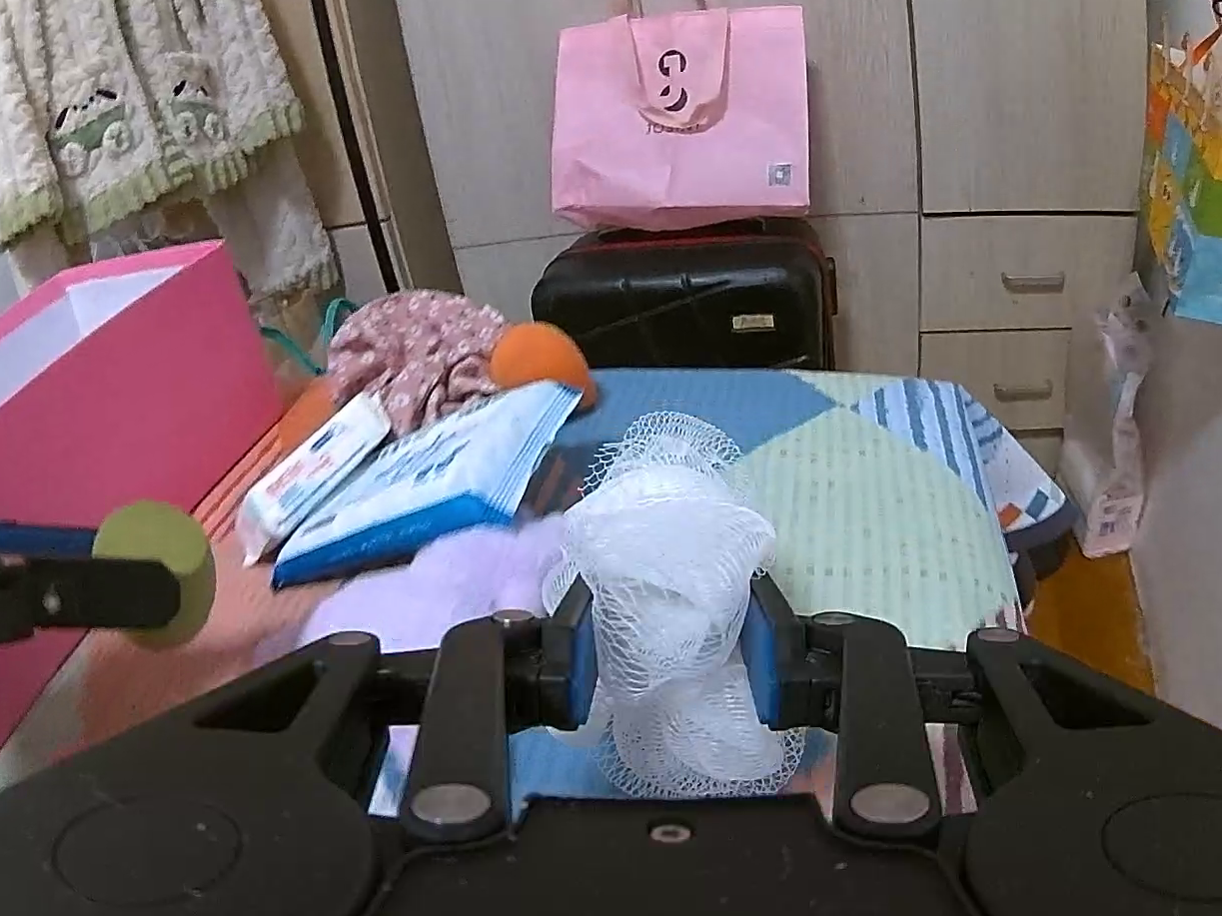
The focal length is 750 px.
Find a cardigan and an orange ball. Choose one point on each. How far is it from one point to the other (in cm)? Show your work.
Cardigan: at (122, 59), depth ≈ 75.3 cm
Orange ball: at (533, 353), depth ≈ 33.1 cm
Gap in the image plane ≈ 86.5 cm
Depth gap = 75.3 - 33.1 = 42.2 cm
Distance = √(gap in the image plane² + depth gap²) = √(86.5² + 42.2²) = 96.2 cm
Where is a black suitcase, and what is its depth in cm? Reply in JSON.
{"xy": [743, 294], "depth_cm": 83.2}
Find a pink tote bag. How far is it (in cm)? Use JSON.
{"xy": [677, 113], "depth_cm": 83.5}
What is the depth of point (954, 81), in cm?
86.2
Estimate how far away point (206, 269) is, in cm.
33.1
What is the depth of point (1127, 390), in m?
0.89
